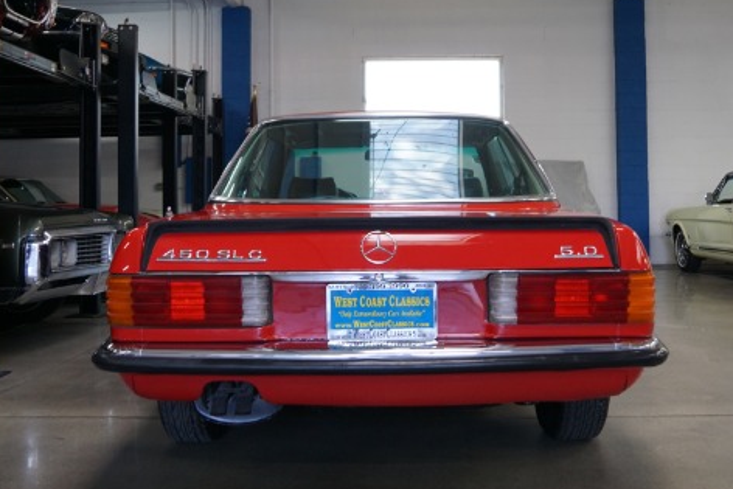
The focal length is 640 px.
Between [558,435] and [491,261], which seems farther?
[558,435]

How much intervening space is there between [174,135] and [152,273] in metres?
6.40

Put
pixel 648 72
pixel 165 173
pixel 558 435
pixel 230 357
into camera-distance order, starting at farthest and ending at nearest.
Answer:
pixel 648 72, pixel 165 173, pixel 558 435, pixel 230 357

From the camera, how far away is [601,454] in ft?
7.94

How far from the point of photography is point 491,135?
282cm

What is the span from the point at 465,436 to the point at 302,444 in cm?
66

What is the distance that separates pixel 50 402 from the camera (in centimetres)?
320

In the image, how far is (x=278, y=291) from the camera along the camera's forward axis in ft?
6.28

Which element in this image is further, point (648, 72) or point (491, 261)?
point (648, 72)

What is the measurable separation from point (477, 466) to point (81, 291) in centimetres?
336

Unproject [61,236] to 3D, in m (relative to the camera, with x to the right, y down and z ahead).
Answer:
(-2.04, -0.05, 4.35)

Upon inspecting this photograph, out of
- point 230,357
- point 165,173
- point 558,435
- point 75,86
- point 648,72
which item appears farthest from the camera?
point 648,72

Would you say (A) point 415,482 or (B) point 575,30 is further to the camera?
(B) point 575,30

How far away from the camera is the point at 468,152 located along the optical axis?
2735 mm

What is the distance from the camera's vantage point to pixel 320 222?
6.30ft

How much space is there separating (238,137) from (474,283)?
9398 millimetres

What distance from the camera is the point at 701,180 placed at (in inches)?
411

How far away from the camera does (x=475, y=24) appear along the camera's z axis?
1062cm

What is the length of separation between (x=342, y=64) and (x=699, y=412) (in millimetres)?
8963

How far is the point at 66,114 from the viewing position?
24.4ft

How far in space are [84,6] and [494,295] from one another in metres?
11.8

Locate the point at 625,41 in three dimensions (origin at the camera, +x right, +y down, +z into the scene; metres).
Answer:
(4.20, -3.30, 10.33)

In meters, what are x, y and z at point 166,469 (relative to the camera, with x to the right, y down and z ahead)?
(-0.71, 0.81, 2.33)
